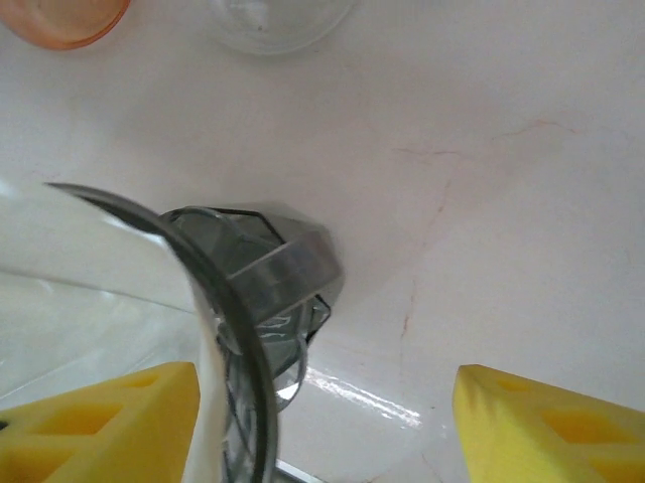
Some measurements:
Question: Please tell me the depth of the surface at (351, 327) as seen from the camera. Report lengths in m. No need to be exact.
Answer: 0.25 m

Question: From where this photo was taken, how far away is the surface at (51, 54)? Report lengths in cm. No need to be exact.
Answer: 27 cm

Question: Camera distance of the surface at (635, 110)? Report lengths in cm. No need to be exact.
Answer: 23 cm

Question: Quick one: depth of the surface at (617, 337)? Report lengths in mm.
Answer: 232 mm

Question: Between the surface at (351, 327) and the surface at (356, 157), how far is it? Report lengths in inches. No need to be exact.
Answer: 4 in

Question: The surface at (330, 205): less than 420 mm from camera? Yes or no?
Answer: yes

